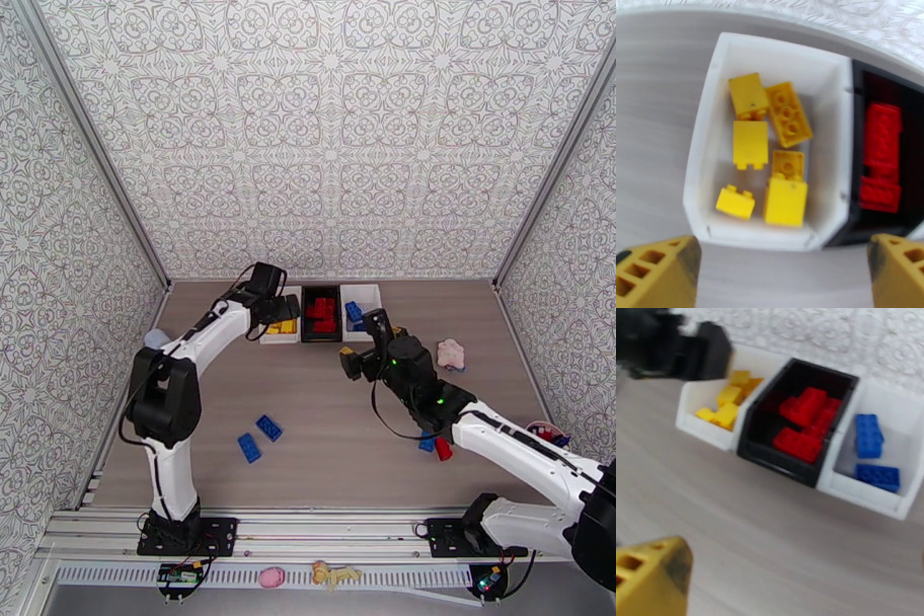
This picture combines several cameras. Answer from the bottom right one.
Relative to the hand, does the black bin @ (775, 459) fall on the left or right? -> It's left for the black bin @ (775, 459).
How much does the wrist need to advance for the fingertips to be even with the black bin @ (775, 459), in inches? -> 9.0in or so.
